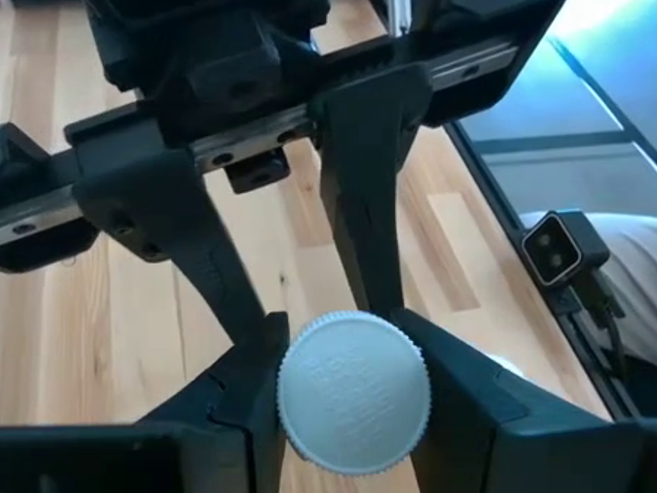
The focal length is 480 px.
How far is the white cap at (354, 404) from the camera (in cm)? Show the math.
Real size ≈ 2.6 cm
Opposite edges: (354, 310), (354, 474)
Size in the image = 474 − 310 = 164 px
Depth = focal length × real size ÷ size in the image = 480 × 2.6 ÷ 164 = 7.6 cm
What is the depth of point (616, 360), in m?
0.33
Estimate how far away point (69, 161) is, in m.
0.13
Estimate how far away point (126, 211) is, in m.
0.12
